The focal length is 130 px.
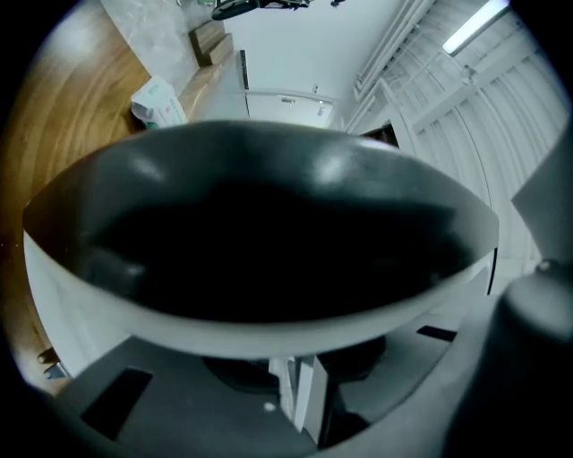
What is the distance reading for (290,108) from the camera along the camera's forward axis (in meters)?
2.555

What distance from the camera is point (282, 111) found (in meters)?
2.627

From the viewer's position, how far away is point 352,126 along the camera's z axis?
90.76 inches

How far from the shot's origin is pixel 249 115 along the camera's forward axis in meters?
2.699

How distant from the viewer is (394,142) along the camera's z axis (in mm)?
1493

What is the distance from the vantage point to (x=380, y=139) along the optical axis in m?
1.673

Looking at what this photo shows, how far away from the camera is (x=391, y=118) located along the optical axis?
4.392ft
